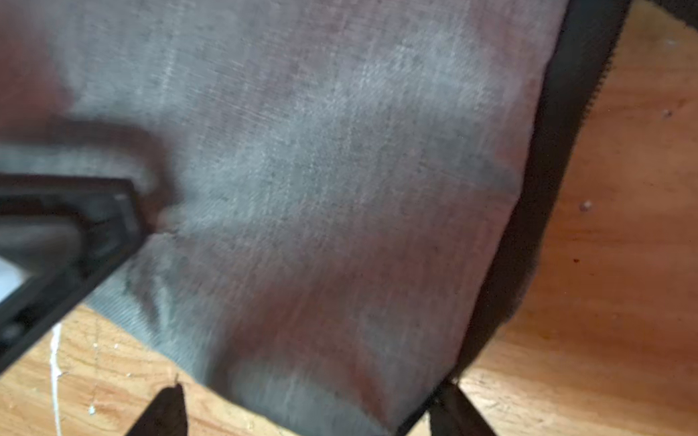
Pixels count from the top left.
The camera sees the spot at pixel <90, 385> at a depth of 7.8 inches.
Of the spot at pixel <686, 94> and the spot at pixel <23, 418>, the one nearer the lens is the spot at pixel <686, 94>.
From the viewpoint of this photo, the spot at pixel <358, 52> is 4.0 inches away.
